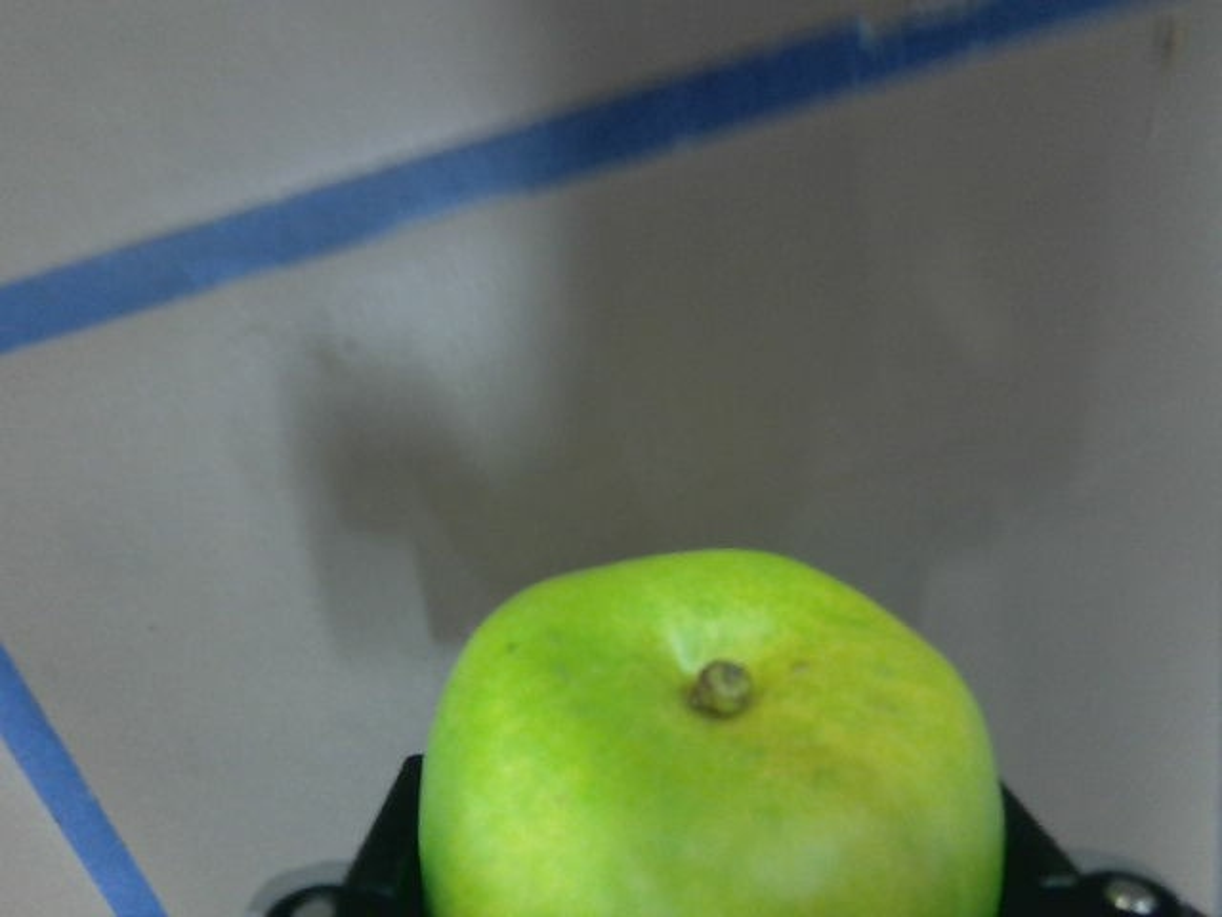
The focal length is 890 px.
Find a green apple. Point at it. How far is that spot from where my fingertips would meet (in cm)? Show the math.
Where the fingertips would meet: at (684, 779), depth ≈ 16.0 cm
Green apple: at (707, 734), depth ≈ 12.1 cm
Forward = object depth - fingertip depth = 12.1 - 16.0 = -3.9 cm
Right of the fingertips ≈ 0.0 cm
Down from the fingertips ≈ -2.0 cm
Distance = √(forward² + right² + down²) = √((-3.9)² + 0.0² + (-2.0)²) = 4.4 cm
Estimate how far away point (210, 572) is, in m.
0.161
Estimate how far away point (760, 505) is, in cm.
16.7
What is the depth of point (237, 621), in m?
0.165
